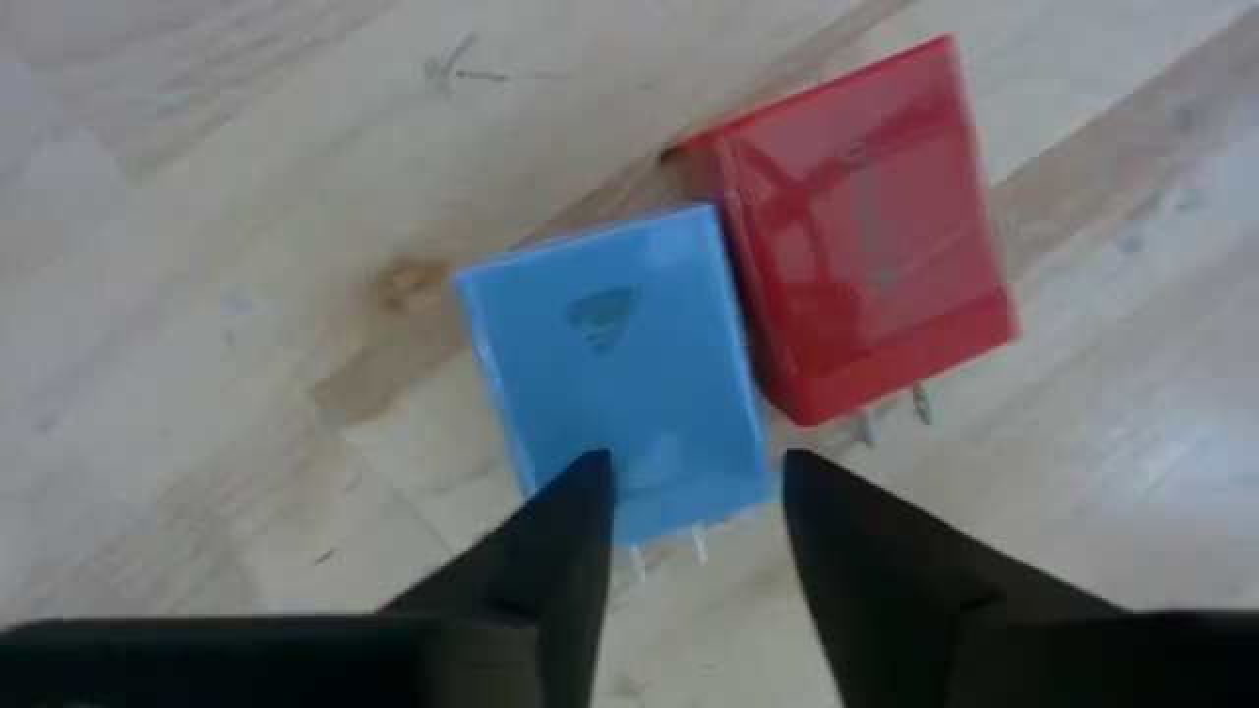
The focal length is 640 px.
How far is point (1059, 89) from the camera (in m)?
0.130
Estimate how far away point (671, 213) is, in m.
0.104
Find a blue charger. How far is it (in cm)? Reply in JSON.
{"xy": [600, 311], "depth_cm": 10.5}
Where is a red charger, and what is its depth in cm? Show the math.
Pixel: (840, 176)
Edge pixels: (809, 91), (922, 378)
Apparent span = sqrt((922 - 809)^2 + (378 - 91)^2) = 308 px
Real span ≈ 5.5 cm
Depth = focal length * real span / apparent span = 640 * 5.5 / 308 = 11.4 cm
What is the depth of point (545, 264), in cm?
10.2
